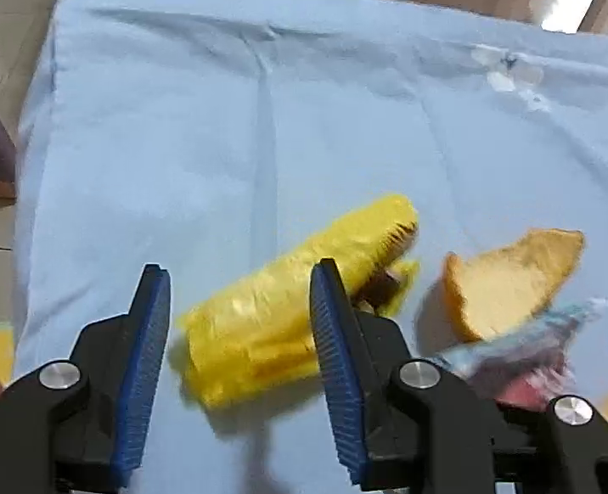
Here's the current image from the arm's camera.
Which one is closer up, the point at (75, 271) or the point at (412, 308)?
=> the point at (75, 271)
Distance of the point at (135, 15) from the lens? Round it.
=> about 23 cm
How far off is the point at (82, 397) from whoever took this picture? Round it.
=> about 8 cm
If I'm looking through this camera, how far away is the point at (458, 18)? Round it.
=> about 28 cm
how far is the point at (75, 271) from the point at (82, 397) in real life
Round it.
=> about 10 cm
